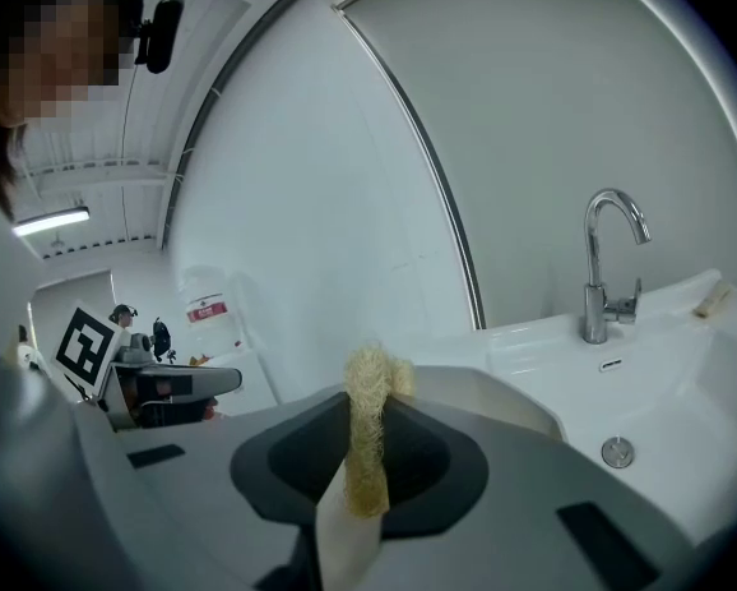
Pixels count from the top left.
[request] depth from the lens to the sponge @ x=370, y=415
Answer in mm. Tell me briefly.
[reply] The sponge @ x=370, y=415 is at a depth of 91 mm.
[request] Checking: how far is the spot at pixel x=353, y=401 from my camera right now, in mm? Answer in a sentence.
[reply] In camera coordinates, the spot at pixel x=353, y=401 has a depth of 97 mm.
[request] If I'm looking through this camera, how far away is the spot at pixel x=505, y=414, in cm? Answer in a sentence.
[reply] Looking through the camera, the spot at pixel x=505, y=414 is about 15.6 cm away.
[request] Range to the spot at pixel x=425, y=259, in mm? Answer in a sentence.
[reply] The distance between the lens and the spot at pixel x=425, y=259 is 431 mm.
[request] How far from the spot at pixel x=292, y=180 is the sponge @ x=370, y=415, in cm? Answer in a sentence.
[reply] The distance of the sponge @ x=370, y=415 from the spot at pixel x=292, y=180 is about 72.0 cm.
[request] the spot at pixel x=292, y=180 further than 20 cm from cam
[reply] yep
